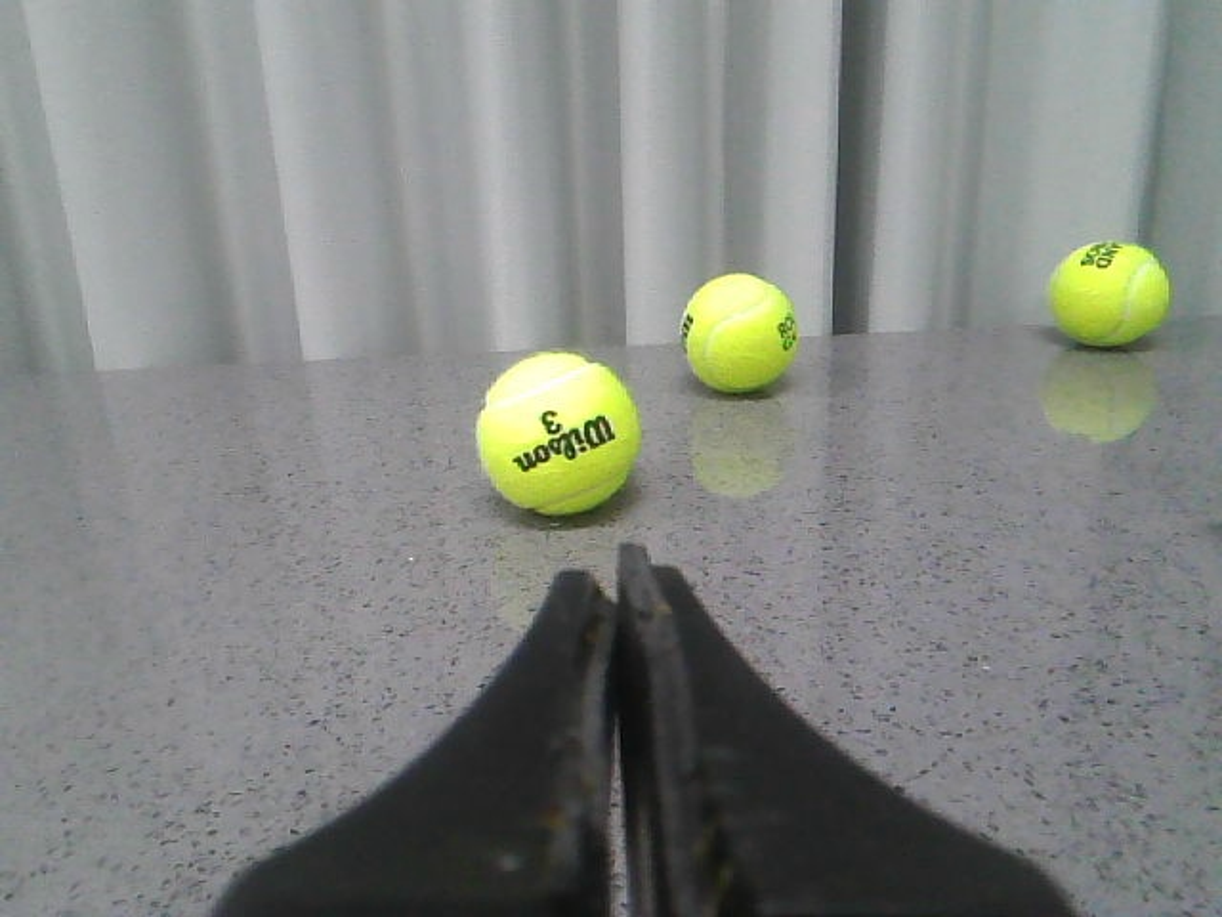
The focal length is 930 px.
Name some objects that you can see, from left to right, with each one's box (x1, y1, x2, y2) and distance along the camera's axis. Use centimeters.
- yellow tennis ball: [475, 352, 642, 516]; 36.4 cm
- yellow tennis ball: [680, 273, 798, 394]; 51.4 cm
- yellow tennis ball: [1050, 241, 1170, 348]; 56.9 cm

